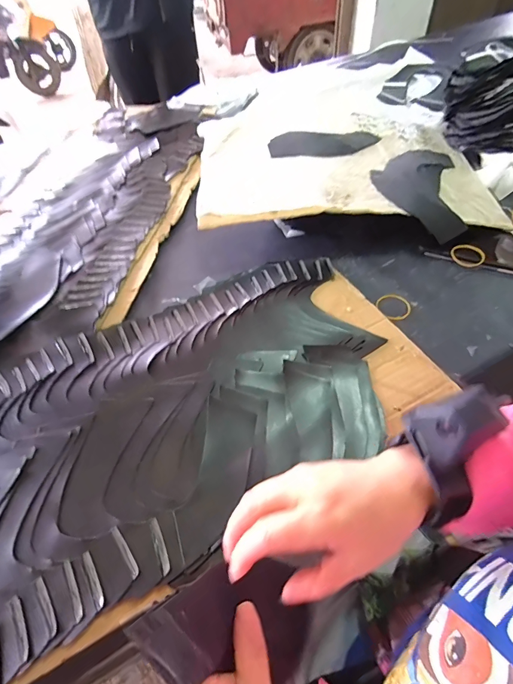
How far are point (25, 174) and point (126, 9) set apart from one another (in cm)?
85.3

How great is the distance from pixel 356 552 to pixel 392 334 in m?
0.30

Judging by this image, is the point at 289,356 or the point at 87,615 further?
the point at 289,356

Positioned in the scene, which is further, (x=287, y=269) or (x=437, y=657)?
(x=287, y=269)

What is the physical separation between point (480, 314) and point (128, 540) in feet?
1.58

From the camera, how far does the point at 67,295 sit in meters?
0.52

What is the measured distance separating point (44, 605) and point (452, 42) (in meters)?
1.71

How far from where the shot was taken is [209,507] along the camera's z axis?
336 millimetres

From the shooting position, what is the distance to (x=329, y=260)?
54.3cm

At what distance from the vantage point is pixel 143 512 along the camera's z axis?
342 millimetres

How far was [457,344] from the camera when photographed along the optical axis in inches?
17.71

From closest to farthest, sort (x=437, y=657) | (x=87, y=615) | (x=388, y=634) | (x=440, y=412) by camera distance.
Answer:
(x=440, y=412) → (x=437, y=657) → (x=87, y=615) → (x=388, y=634)

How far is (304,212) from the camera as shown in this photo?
517 mm

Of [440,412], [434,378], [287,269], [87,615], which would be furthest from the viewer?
[287,269]

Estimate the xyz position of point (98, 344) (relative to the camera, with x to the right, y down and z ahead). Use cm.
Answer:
(-20.2, 0.3, 47.0)

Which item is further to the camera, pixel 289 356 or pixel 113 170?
pixel 113 170

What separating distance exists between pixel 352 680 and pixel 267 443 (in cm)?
23.2

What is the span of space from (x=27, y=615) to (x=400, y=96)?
47.16 inches

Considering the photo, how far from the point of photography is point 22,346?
1.579 ft

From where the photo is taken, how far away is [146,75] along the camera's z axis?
1.38 m

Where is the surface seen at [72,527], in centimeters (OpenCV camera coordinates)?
(-17.0, 17.1, 34.0)

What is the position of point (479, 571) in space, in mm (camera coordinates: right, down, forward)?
(157, 162, 259)

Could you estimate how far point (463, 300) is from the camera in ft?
1.61
